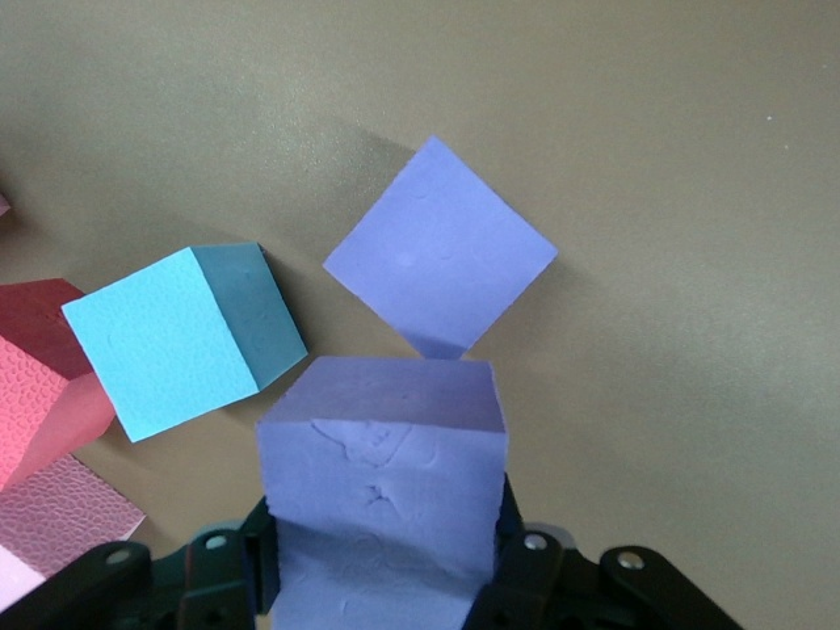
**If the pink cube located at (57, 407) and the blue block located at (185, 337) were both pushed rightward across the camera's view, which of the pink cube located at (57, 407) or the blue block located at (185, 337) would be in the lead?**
The blue block

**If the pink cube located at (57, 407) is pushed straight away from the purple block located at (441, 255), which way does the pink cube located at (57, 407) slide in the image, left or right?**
Left

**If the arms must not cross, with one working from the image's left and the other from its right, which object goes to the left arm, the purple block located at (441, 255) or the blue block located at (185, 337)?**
The blue block

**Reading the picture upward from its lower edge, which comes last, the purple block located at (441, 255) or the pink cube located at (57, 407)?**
The purple block

